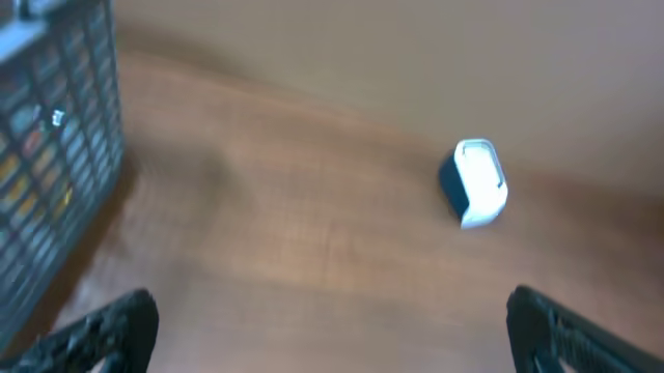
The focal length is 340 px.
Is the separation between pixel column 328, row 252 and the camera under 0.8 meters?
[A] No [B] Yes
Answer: B
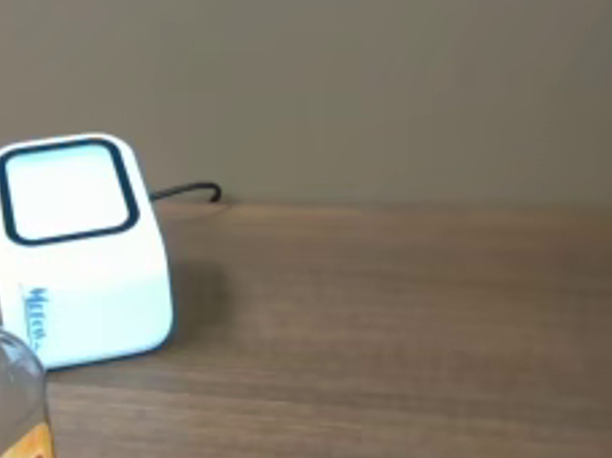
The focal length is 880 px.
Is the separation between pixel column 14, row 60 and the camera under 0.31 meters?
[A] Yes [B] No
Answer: B
